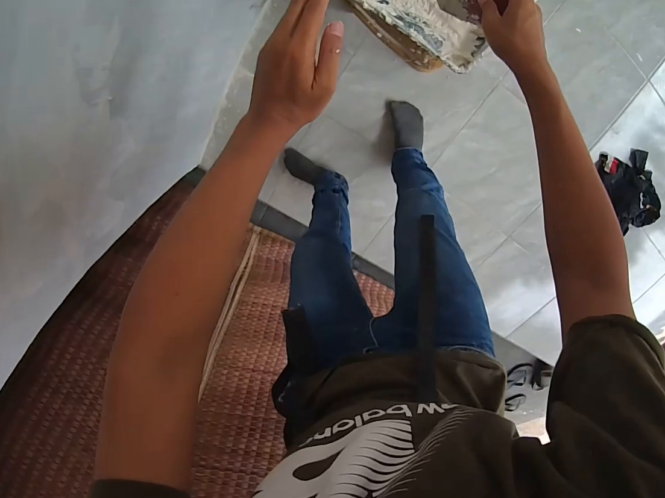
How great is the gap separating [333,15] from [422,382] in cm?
99.8

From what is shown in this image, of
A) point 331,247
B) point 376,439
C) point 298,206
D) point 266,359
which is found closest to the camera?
point 376,439

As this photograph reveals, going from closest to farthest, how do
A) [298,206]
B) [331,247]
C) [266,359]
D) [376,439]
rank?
[376,439]
[331,247]
[266,359]
[298,206]

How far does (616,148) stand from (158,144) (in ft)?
4.780

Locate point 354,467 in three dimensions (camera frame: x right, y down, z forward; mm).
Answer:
(15, 172, 256)

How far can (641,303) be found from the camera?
4.293 ft

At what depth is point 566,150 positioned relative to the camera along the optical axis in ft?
0.950

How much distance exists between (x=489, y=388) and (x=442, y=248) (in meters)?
0.264

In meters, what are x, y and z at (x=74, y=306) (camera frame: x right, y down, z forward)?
(-0.706, 0.146, 0.823)

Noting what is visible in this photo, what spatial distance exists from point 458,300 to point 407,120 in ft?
2.337

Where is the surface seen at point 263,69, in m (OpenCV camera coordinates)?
(-0.067, -0.171, 0.320)

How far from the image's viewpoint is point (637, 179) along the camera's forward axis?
0.981 metres

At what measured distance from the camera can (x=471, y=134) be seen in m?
1.081

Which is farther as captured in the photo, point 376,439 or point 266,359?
point 266,359

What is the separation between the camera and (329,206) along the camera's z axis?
1.071 metres

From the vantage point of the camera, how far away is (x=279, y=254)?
1396 millimetres

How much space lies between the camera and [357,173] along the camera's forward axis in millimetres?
1286

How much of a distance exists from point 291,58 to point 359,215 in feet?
3.518

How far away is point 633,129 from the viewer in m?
0.964

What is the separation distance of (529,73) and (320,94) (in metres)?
0.211

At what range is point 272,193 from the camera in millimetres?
1321
